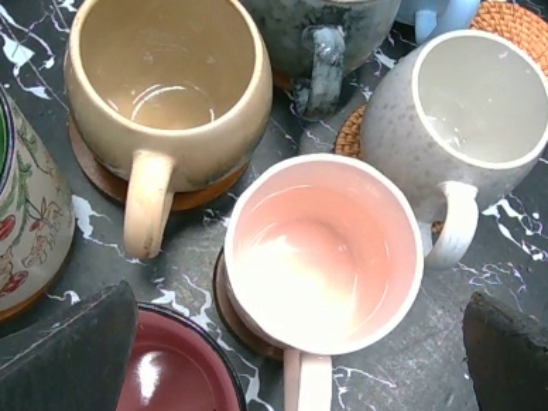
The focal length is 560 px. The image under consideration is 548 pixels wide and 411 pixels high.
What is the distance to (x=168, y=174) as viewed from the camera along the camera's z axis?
0.823 ft

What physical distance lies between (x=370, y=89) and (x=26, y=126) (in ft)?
0.73

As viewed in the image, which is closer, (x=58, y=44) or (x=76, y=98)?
(x=76, y=98)

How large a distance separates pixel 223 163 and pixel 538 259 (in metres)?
0.22

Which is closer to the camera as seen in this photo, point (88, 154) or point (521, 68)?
point (521, 68)

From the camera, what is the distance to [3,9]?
357 millimetres

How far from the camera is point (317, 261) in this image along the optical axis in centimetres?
32.2

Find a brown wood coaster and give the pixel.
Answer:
(95, 175)

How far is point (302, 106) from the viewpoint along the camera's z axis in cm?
31.3

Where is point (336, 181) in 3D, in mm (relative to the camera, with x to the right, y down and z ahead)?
(30, -11, 263)

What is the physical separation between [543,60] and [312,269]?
235 mm

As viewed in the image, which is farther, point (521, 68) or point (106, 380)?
point (521, 68)

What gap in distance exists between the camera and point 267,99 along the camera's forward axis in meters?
0.27

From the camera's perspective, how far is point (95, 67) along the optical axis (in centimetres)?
27.6

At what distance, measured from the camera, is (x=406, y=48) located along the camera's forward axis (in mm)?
388

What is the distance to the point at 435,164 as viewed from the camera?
0.27 m

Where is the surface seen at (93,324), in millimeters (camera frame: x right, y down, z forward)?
(-40, 26, 124)

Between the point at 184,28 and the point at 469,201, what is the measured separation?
6.66 inches
